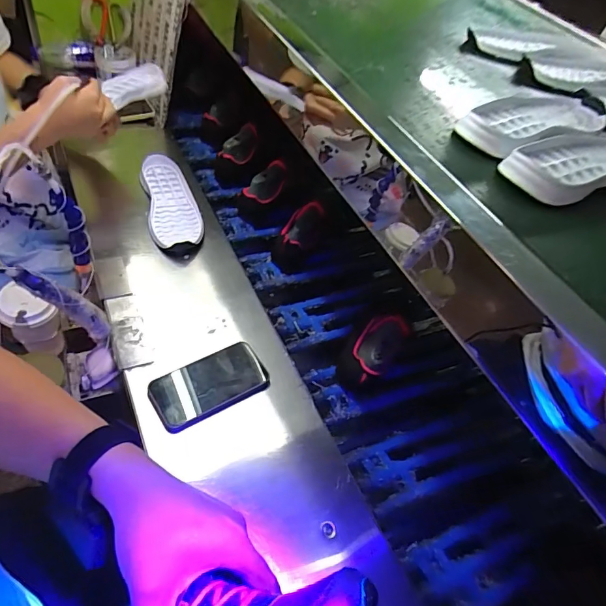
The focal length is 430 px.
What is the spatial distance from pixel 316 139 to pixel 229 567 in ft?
3.23

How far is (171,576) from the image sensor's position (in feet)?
0.87

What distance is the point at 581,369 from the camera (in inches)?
22.61

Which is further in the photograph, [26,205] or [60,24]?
[60,24]

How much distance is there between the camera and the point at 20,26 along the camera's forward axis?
1.08 m

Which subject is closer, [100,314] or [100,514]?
[100,514]

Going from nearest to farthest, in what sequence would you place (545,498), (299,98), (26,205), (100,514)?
(100,514) < (545,498) < (26,205) < (299,98)

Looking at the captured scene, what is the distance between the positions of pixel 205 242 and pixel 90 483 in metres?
0.57

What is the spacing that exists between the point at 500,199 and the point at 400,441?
38.7 cm

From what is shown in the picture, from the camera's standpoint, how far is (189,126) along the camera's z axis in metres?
1.19

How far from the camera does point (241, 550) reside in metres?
0.29

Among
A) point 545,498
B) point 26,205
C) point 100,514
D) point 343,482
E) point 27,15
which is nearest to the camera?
point 100,514

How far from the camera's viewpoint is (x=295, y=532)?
0.50 meters

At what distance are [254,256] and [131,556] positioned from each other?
2.175 ft

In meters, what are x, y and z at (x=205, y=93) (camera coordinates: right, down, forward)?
(-0.278, -0.576, 1.194)

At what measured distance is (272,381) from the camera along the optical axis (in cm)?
64.3

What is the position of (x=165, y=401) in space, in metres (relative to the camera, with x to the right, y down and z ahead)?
(-0.189, 0.134, 0.561)

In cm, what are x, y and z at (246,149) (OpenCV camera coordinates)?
(-13.2, -34.2, 97.1)

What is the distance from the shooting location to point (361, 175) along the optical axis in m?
1.12

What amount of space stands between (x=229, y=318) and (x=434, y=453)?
387mm

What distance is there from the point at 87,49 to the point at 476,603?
4.731 feet

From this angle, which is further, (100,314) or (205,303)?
(205,303)

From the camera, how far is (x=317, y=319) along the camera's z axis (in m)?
0.80
